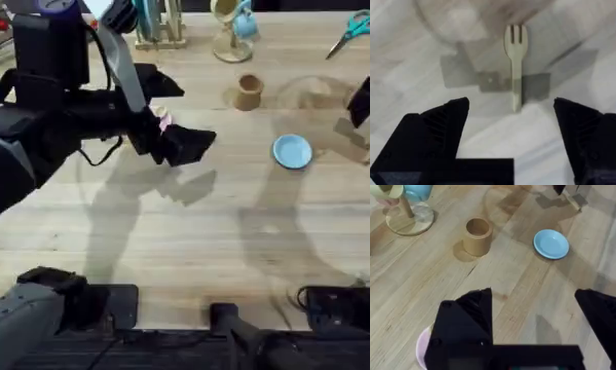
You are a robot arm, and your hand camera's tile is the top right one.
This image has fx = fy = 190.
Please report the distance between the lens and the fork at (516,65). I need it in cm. The camera's distance to the fork at (516,65) comes out to 22.2 cm.
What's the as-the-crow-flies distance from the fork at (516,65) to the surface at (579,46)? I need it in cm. The vector from the fork at (516,65) to the surface at (579,46) has a length of 7.8 cm.
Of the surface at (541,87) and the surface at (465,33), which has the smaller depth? Comparing the surface at (541,87) and the surface at (465,33), the smaller distance from the camera belongs to the surface at (465,33).
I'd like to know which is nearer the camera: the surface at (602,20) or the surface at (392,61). Comparing the surface at (602,20) and the surface at (392,61), the smaller distance from the camera belongs to the surface at (602,20).
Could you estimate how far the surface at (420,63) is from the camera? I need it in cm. In this image, the depth of the surface at (420,63) is roughly 22.6 cm.
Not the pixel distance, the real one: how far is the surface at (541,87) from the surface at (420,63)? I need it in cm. The real-world distance between the surface at (541,87) and the surface at (420,63) is approximately 15.0 cm.
